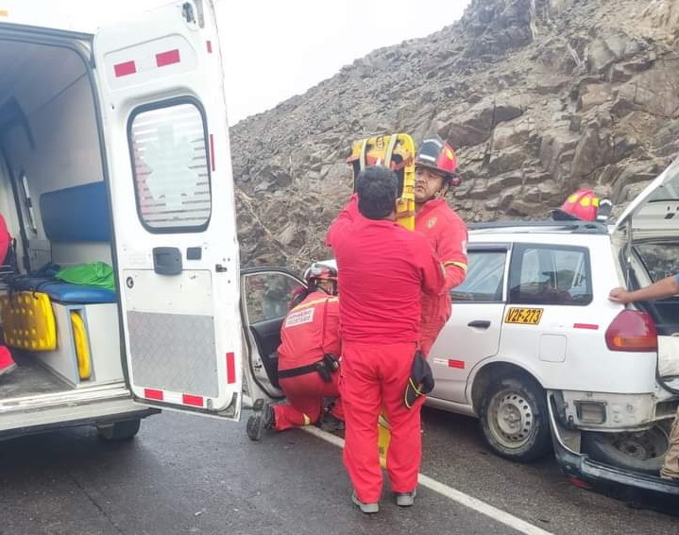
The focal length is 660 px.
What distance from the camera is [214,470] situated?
15.0 ft

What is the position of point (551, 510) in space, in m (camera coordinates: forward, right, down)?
(3.86, 1.24, 1.42)

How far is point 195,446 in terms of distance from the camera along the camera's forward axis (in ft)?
16.6

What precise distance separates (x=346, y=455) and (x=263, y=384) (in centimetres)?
152

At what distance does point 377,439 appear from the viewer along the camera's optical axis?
3.87 meters

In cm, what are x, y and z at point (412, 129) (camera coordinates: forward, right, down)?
(2141, 235, -444)

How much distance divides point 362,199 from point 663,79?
13.8 m

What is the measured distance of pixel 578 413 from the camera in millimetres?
4086

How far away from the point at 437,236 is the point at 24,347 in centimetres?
366

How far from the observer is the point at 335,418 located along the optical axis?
5590 millimetres

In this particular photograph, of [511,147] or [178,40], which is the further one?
[511,147]

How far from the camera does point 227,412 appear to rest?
387cm

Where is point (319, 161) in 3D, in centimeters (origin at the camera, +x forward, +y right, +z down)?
(2381, -71, -381)

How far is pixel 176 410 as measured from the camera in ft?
13.2

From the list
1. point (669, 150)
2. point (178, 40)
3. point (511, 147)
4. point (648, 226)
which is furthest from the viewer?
point (511, 147)

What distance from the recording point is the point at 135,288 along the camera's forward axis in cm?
411

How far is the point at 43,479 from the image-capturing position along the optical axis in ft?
14.5

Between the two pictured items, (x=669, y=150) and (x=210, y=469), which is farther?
(x=669, y=150)

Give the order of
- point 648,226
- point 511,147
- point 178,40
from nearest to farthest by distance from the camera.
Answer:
point 178,40, point 648,226, point 511,147

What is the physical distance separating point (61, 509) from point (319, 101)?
29.9m

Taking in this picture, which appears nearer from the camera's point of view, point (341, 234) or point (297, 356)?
point (341, 234)

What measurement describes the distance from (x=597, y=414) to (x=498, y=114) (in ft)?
48.0

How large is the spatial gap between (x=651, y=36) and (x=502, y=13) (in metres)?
8.84
